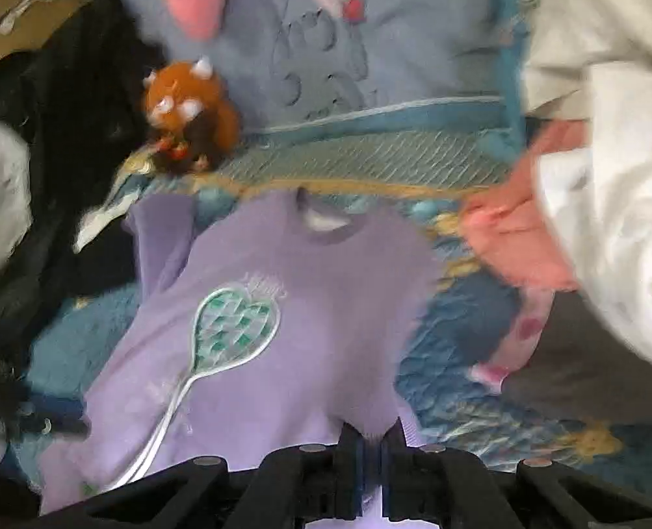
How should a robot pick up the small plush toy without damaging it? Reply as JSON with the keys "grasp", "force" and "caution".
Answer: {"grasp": "close the jaws around the middle of its body", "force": "gentle", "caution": "avoid pulling on the ears or catching the nearby fabric"}
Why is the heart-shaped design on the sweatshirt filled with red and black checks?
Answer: It's actually green and white checks.
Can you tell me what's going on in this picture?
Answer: A black gripper is over a purple sweatshirt spread on a blue patterned bed cover, with other clothes piled on both sides and a small orange-brown plush toy near a greyish-blue pillow.
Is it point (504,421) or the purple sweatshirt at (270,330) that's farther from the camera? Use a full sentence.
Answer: Of point (504,421) and the purple sweatshirt at (270,330), the more remote from the camera is the purple sweatshirt at (270,330).
